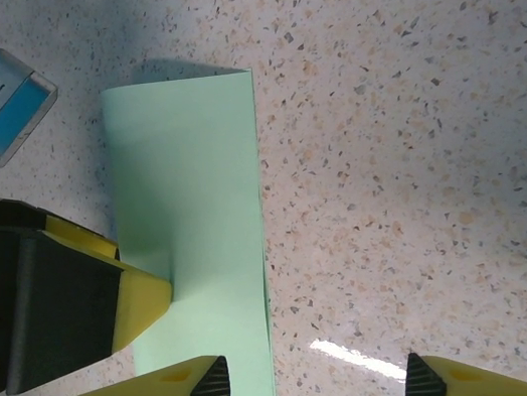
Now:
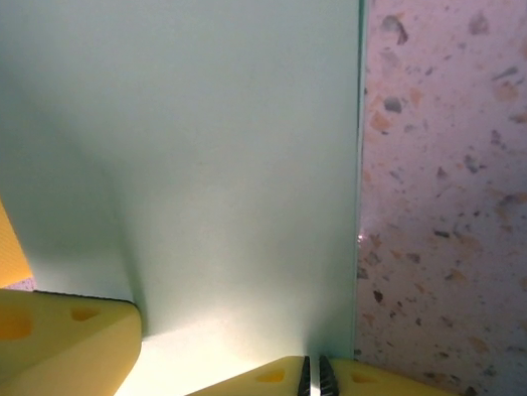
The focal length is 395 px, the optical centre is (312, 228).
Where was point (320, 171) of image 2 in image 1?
[247, 216]
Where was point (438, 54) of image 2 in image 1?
[277, 170]
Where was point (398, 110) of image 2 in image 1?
[269, 189]
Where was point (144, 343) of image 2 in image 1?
[168, 318]
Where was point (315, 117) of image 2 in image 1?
[244, 196]
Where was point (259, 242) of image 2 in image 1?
[225, 252]
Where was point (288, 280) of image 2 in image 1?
[237, 269]
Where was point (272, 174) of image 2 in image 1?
[229, 220]
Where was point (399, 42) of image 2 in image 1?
[266, 167]
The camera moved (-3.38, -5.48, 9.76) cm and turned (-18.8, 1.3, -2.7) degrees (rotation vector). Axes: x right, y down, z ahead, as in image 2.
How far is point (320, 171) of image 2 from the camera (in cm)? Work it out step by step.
Same point in image 1: (247, 216)
Lens distortion: small
With the camera's turn undone = (247, 216) rotated by (18.8, -1.3, 2.7) degrees = (237, 76)
Shift in y = 76 - 171 = -95 px
Pixels from centre = 76 - 228 = -152 px
Depth = (focal length * move down - pixels from centre * move ahead) / shift = (395 * (-5.48) - (-152) * 9.76) / (-95) = (-2164.6 - (-1483.52)) / (-95) = -681.08 / (-95) = 7.2 cm
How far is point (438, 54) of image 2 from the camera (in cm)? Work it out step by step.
Same point in image 1: (277, 170)
Lens distortion: small
With the camera's turn undone = (277, 170) rotated by (18.8, -1.3, 2.7) degrees = (270, 23)
Shift in x = 270 - 438 = -168 px
Pixels from centre = 270 - 312 = -42 px
Depth = (focal length * move right - pixels from centre * move ahead) / shift = (395 * (-3.38) - (-42) * 9.76) / (-168) = (-1335.1 - (-409.92)) / (-168) = -925.18 / (-168) = 5.5 cm
